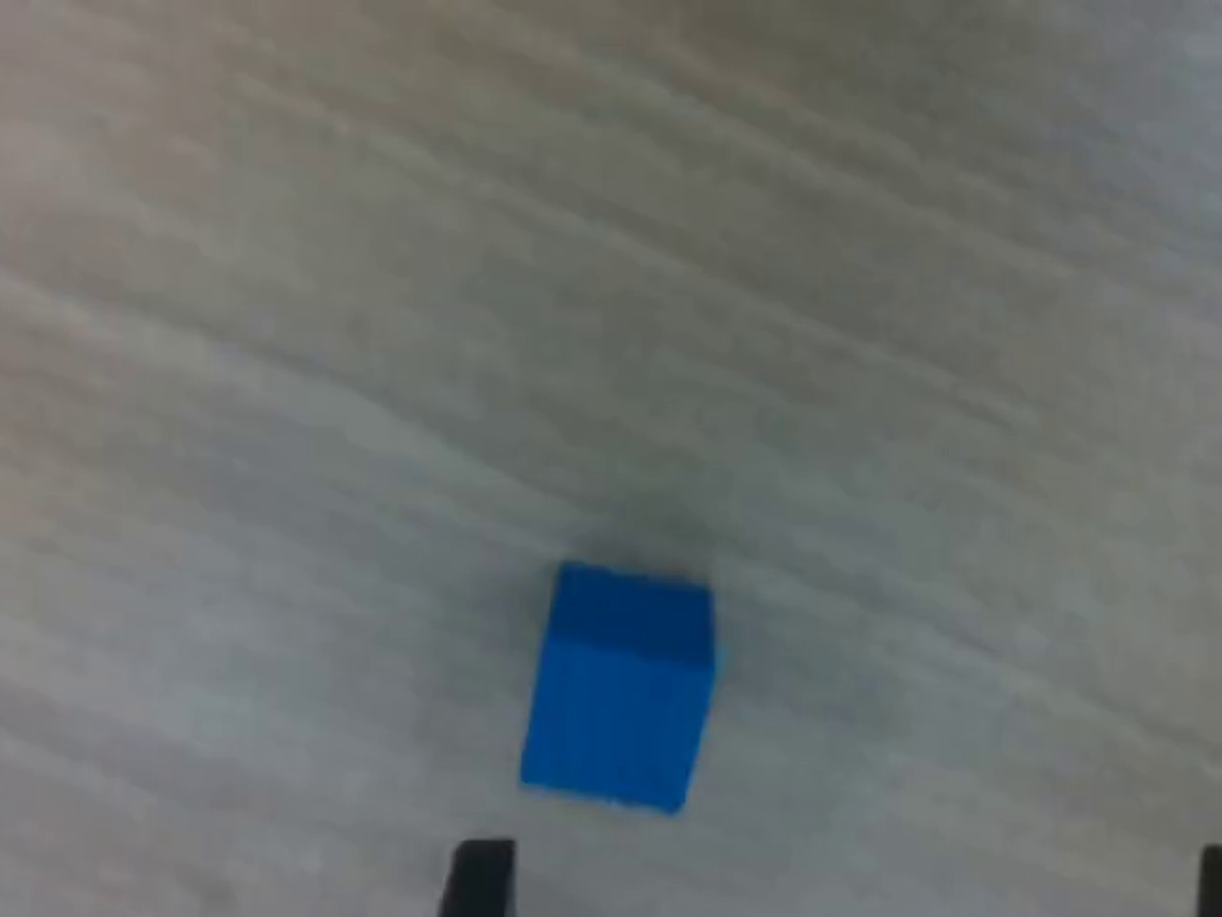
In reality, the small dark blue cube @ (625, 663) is 1.0 inches wide.
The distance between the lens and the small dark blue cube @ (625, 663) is 6.6 inches.
